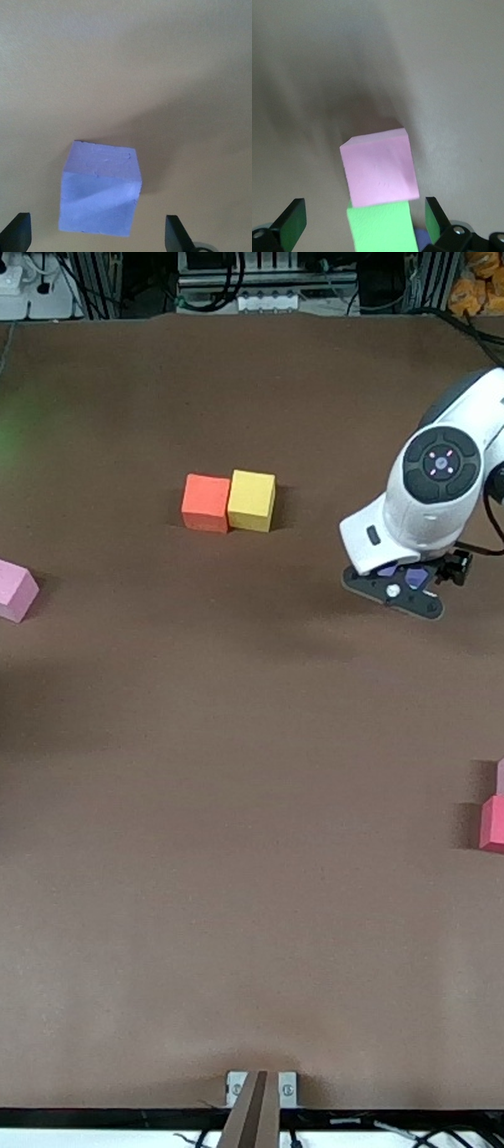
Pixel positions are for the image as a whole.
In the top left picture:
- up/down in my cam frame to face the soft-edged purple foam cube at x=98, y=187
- Up.
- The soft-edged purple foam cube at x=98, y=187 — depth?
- 177 millimetres.
